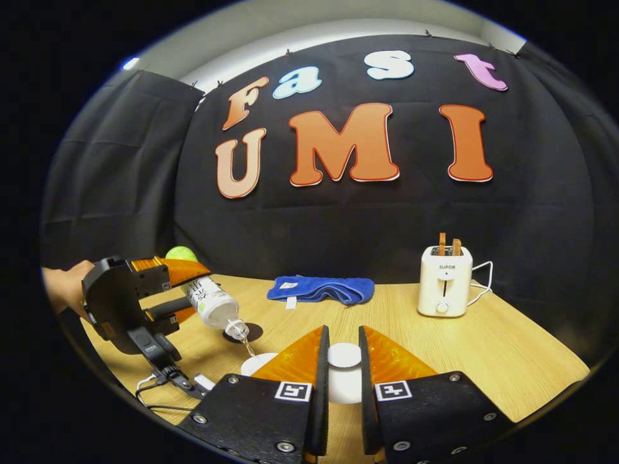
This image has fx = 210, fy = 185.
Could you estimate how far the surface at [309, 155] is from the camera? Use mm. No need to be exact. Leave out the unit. 680
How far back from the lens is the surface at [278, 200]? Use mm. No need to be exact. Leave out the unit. 747
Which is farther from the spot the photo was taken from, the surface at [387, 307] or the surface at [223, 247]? surface at [223, 247]
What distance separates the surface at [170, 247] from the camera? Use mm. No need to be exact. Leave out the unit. 915
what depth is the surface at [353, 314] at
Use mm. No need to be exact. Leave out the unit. 479
